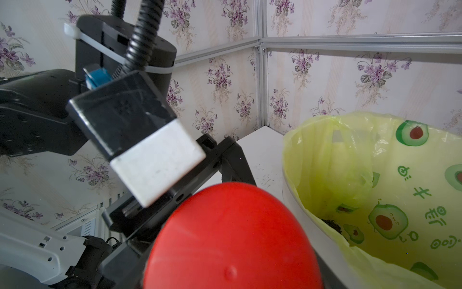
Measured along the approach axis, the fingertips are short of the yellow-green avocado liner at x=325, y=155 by 0.228m.
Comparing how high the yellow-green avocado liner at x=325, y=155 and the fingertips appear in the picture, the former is higher.
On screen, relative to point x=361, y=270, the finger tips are higher.
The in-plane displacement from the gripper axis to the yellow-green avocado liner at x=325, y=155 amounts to 0.189m to the right and 0.082m down.
